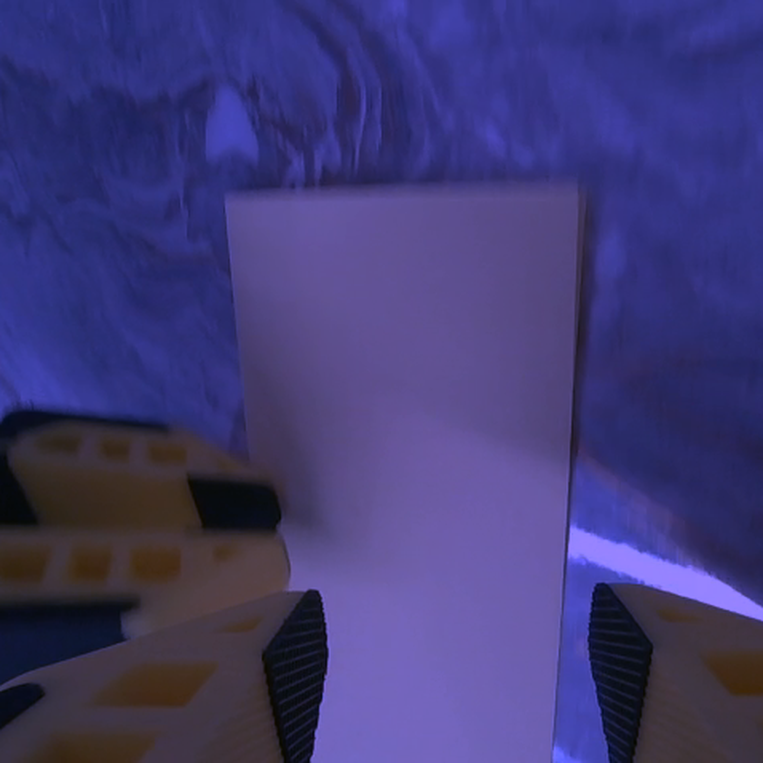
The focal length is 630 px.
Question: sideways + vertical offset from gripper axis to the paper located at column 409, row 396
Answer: Left: 1.0 cm, up: 1.1 cm

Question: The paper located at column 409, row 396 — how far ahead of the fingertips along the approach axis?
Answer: 5.1 cm

